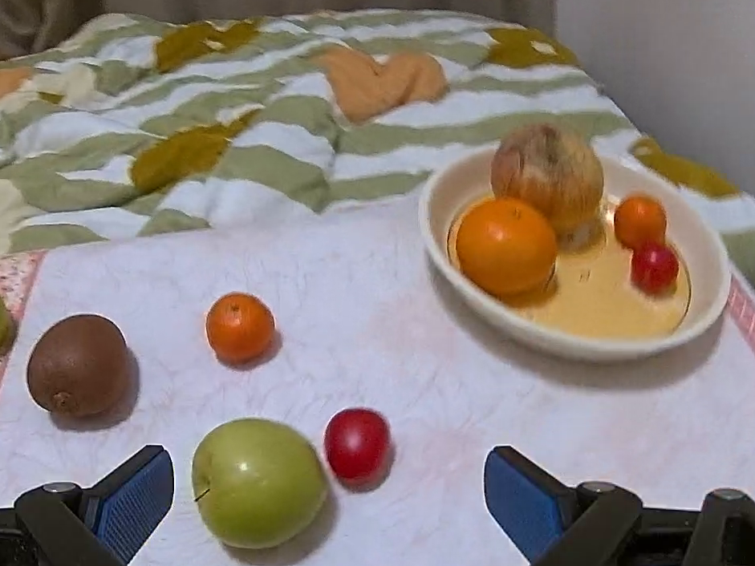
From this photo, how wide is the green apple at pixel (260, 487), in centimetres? 5.2
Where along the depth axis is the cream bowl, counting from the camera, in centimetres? 38.7
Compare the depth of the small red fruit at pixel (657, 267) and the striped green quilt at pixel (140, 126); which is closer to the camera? small red fruit
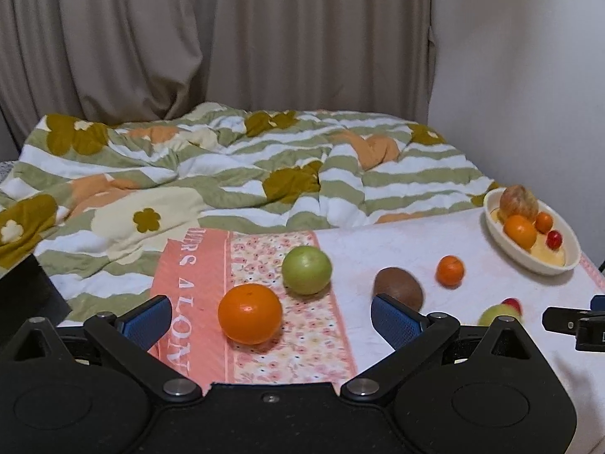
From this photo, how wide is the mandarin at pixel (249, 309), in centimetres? 5.8
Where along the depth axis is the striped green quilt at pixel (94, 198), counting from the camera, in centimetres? 73.7
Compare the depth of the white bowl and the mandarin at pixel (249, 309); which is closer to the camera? mandarin
